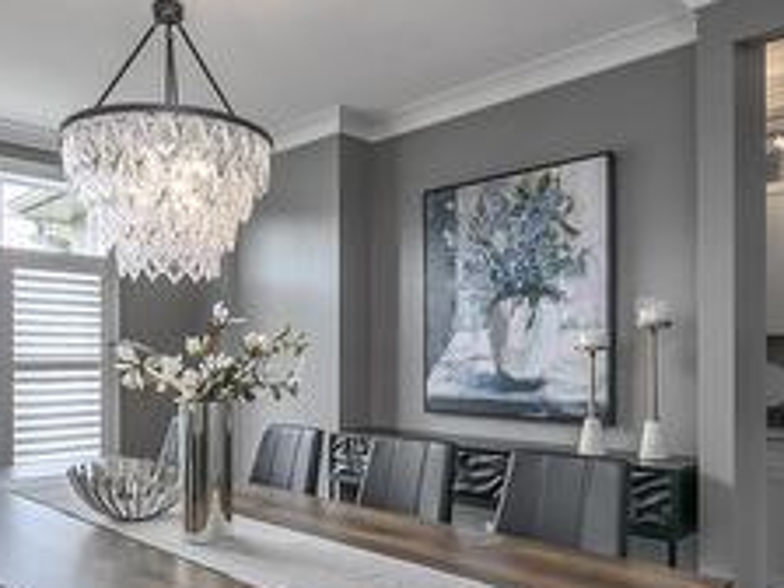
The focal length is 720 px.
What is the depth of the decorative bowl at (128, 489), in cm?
233.6
